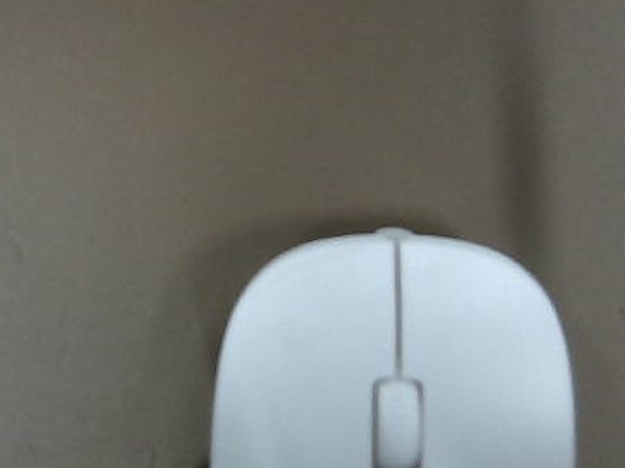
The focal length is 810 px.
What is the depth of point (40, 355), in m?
0.144
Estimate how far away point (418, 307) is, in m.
0.127
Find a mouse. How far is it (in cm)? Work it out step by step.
Pixel: (392, 467)
Opposite edges: (213, 439), (573, 439)
Size in the image = 573 − 213 = 360 px
True size ≈ 5.7 cm
Depth = focal length × true size ÷ size in the image = 810 × 5.7 ÷ 360 = 12.8 cm
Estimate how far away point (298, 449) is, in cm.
12.7
